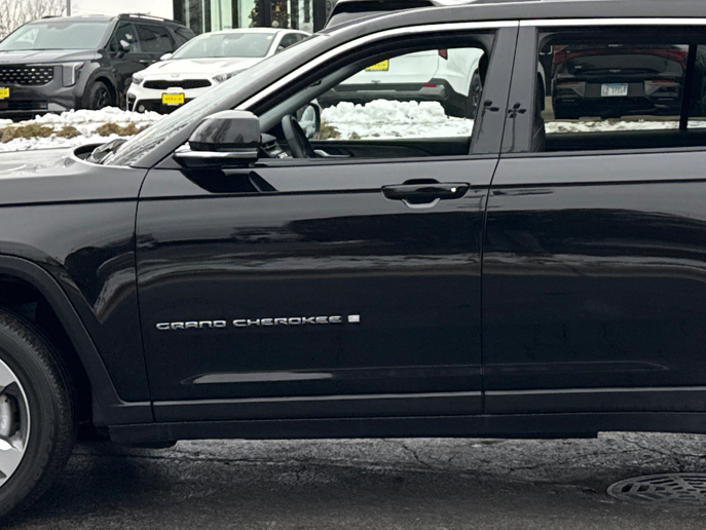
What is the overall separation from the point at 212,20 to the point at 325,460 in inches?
1182

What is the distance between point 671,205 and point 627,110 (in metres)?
0.42

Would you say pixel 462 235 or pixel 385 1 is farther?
pixel 385 1

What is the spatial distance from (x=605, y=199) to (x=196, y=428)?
1.60 m

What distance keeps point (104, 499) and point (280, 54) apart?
5.88 feet

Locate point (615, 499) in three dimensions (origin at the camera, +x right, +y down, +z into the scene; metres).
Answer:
(0.98, 0.88, 5.87)

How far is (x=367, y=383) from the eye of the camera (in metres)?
5.41

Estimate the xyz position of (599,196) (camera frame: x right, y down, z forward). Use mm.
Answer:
(834, -231, 5294)

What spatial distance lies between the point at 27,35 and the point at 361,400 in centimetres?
2092

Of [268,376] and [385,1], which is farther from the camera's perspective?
[385,1]

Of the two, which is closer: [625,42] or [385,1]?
[625,42]

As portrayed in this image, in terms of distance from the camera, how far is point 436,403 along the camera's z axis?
17.7 ft

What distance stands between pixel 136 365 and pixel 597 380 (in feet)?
5.16

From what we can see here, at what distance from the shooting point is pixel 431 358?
17.6 ft

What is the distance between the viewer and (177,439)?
18.2 feet

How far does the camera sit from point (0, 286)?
18.7ft

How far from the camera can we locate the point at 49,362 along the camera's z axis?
218 inches

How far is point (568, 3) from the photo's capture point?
5.45 meters

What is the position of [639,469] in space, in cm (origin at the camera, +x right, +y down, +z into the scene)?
(115, 83, 632)

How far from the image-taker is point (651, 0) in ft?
17.9

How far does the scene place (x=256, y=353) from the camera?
543 centimetres
